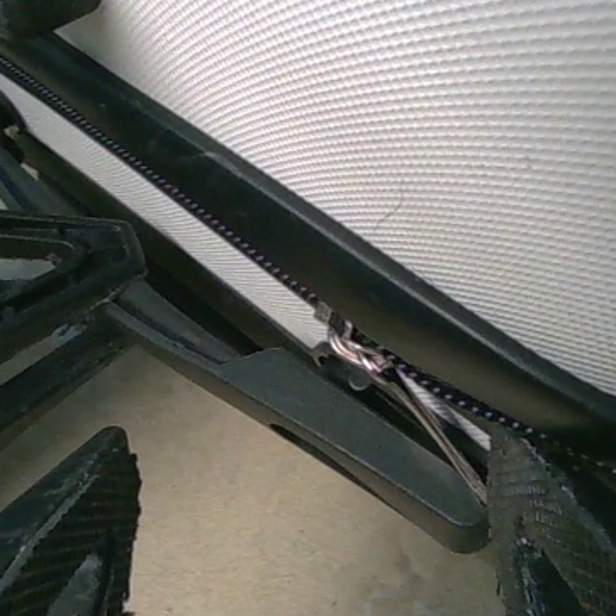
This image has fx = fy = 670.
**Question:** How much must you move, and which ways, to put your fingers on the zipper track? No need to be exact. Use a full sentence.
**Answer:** Relative to the jaws and in their own frame, the zipper track is 21 mm right, 5 mm up and 8 mm forward.

